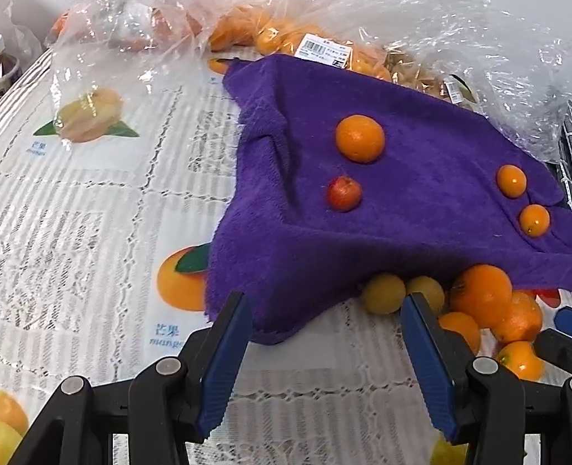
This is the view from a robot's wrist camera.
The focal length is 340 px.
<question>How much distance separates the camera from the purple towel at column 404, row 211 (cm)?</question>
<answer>The depth is 25 cm.</answer>
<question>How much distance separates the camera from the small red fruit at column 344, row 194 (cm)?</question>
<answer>The depth is 22 cm.</answer>
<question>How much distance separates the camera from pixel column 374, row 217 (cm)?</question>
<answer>The depth is 23 cm.</answer>
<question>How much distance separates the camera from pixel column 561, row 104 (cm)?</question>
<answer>The depth is 31 cm.</answer>
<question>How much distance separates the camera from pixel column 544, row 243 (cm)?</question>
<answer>The depth is 27 cm.</answer>
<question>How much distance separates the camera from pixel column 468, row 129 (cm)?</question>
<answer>The depth is 34 cm.</answer>
